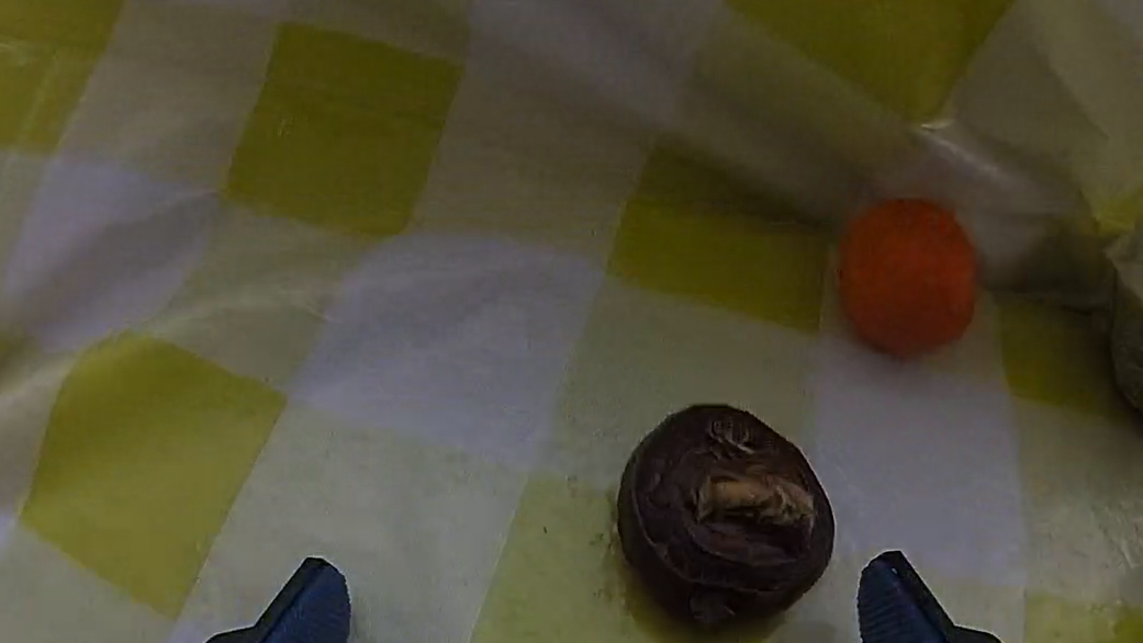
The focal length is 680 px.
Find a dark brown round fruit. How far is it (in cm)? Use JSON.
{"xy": [724, 515], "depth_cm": 11.1}
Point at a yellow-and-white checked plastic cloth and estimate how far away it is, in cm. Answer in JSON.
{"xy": [333, 93], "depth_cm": 16.6}
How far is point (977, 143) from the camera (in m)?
0.14
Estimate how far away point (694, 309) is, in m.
0.17
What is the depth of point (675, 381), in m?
0.15
